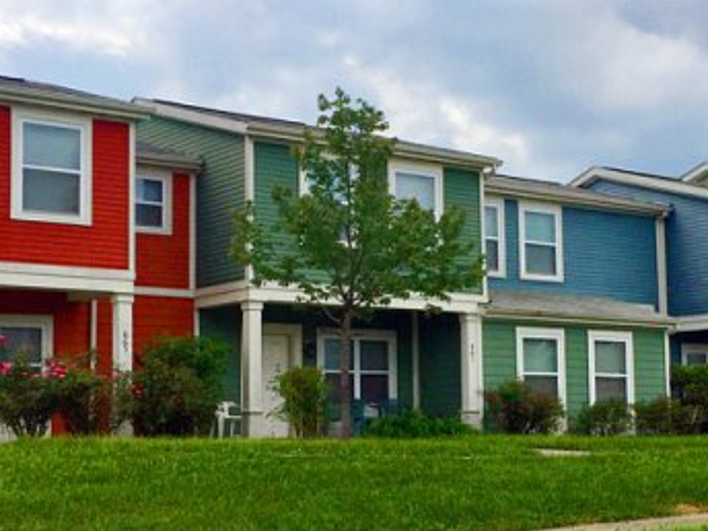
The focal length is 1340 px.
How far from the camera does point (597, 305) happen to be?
91.0ft

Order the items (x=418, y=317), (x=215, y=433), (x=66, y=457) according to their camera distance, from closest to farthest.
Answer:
(x=66, y=457) < (x=215, y=433) < (x=418, y=317)

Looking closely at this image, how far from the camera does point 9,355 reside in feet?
64.7

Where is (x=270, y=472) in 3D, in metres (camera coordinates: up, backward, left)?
(-2.04, -13.24, 0.82)

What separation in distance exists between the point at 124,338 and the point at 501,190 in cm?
997

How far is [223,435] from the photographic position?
74.1ft

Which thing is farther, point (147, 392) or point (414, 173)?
point (414, 173)

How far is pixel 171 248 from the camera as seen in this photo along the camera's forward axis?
934 inches

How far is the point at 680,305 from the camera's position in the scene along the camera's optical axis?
30.3m

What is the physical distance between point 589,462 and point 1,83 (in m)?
10.6

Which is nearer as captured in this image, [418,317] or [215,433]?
[215,433]

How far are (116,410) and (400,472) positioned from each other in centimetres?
594

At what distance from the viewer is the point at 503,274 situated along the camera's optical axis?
2781cm

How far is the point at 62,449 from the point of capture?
46.0ft

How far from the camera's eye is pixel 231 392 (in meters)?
23.6

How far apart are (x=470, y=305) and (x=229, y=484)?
1242cm

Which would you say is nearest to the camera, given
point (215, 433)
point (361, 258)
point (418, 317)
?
point (361, 258)

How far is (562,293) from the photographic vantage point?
28805mm

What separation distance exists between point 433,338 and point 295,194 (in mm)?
5647

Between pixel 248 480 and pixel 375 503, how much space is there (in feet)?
4.59

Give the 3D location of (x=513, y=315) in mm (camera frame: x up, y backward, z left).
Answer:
(-965, -25442, -3053)

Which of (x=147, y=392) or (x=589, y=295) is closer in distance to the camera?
(x=147, y=392)

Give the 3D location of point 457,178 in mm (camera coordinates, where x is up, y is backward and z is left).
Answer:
(1665, -25409, -1983)
